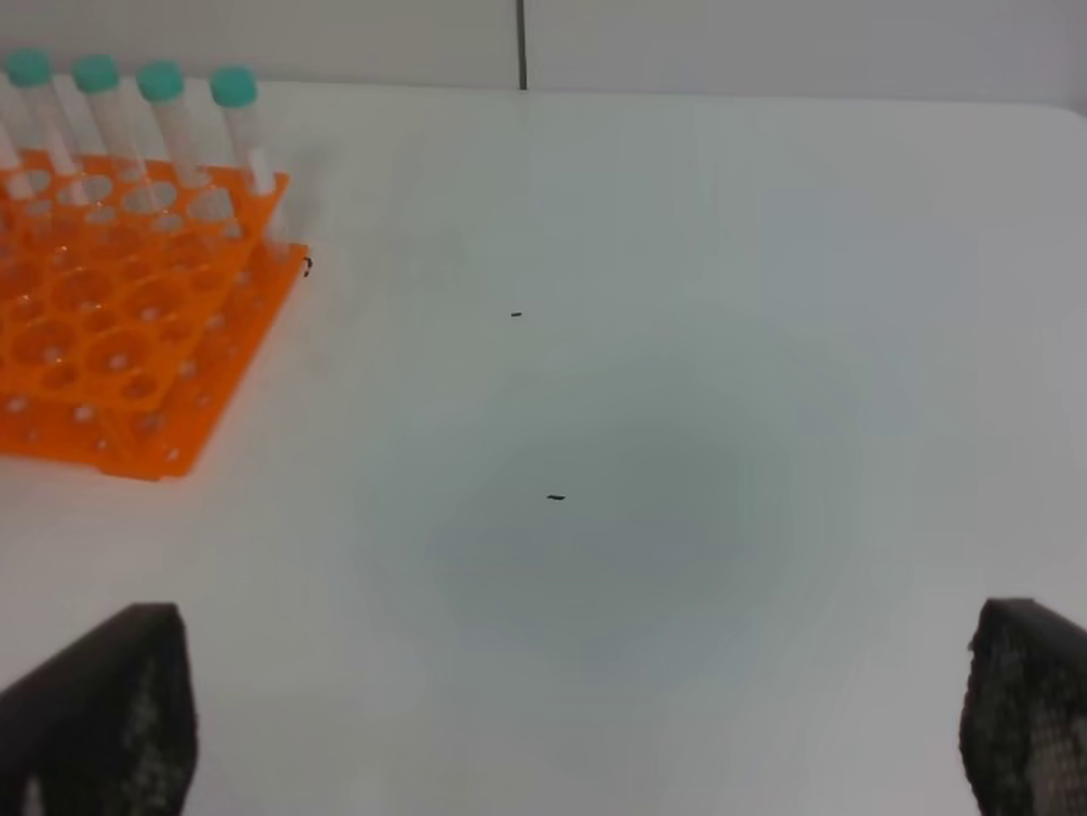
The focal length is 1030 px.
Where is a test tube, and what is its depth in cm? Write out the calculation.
Location: (28, 67)
Edge pixels: (21, 49), (72, 201)
Size in the image = √((72 - 21)² + (201 - 49)²) = 160 px
True size ≈ 7.6 cm
Depth = focal length · true size / size in the image = 1030 · 7.6 / 160 = 48.9 cm
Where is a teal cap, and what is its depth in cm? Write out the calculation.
Location: (231, 84)
Edge pixels: (211, 86), (255, 86)
Size in the image = 255 - 211 = 44 px
True size ≈ 2.0 cm
Depth = focal length · true size / size in the image = 1030 · 2.0 / 44 = 46.8 cm
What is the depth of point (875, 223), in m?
0.598
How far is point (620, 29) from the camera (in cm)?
66.4
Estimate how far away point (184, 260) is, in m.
0.517
